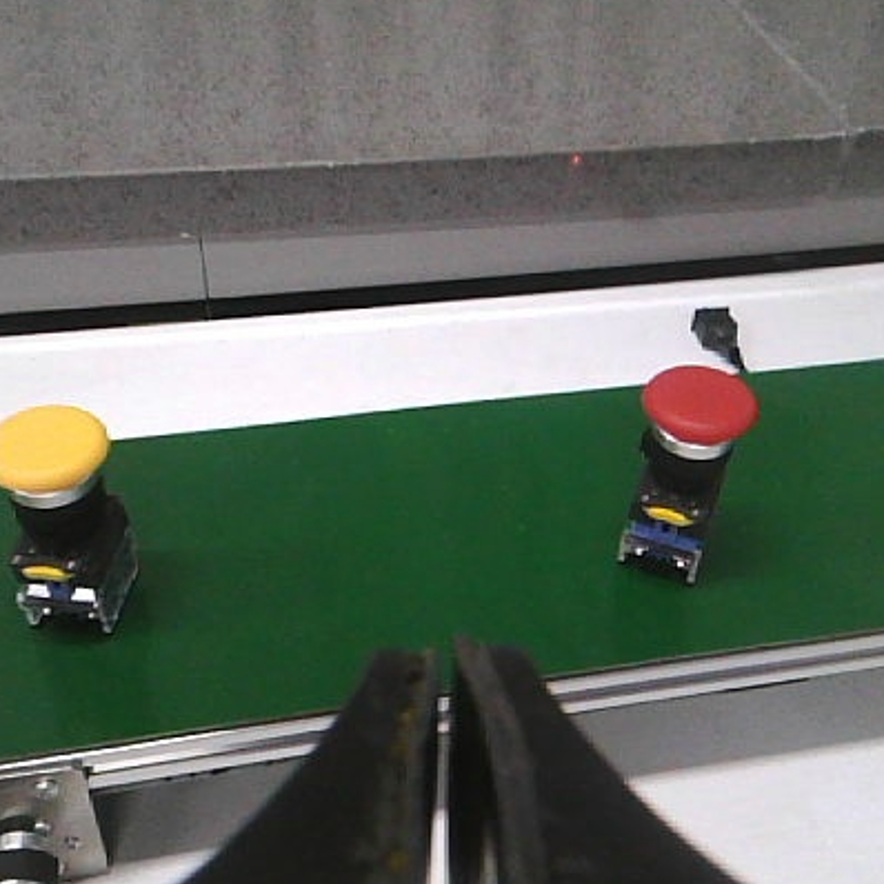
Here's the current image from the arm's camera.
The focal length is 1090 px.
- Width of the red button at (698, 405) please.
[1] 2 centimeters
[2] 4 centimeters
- [2]
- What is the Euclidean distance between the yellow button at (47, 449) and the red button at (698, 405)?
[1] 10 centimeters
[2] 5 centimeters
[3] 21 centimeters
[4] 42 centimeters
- [3]
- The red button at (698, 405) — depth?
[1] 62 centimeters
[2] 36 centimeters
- [2]
